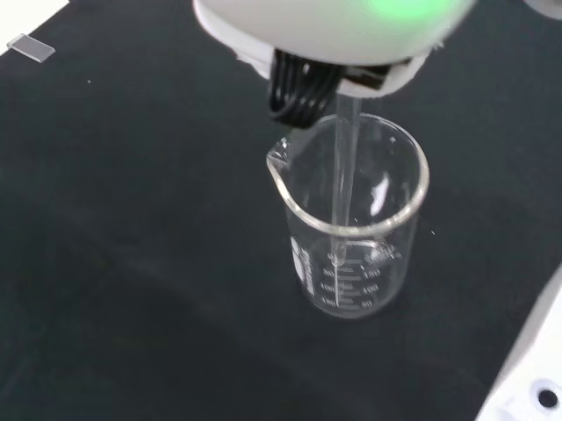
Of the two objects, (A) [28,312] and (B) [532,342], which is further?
(A) [28,312]

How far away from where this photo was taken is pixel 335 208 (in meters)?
0.297

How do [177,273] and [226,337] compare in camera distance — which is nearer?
[226,337]

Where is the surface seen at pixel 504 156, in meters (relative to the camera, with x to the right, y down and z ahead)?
(0.146, -0.036, 0.358)

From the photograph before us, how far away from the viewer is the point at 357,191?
287 millimetres

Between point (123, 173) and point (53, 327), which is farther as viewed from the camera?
point (123, 173)

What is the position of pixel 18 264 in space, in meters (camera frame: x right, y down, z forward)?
(-0.169, 0.034, 0.346)

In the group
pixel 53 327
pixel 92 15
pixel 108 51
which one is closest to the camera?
pixel 53 327

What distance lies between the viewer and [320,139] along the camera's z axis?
0.864 feet

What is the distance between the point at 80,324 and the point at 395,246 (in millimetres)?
192

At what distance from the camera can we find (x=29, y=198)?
0.377 m

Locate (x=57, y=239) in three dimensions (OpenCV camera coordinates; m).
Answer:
(-0.148, 0.019, 0.354)

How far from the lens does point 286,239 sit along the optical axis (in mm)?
338

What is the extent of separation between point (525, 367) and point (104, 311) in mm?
235

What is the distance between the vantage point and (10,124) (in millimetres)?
422

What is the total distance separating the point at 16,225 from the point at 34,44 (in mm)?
199

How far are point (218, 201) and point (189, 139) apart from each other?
63mm

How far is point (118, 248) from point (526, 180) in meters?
0.264

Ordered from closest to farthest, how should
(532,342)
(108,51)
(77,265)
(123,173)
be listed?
(532,342), (77,265), (123,173), (108,51)

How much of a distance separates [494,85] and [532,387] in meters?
0.222

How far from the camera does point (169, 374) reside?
0.966 ft

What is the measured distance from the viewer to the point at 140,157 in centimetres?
38.9

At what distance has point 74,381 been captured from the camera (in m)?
0.298
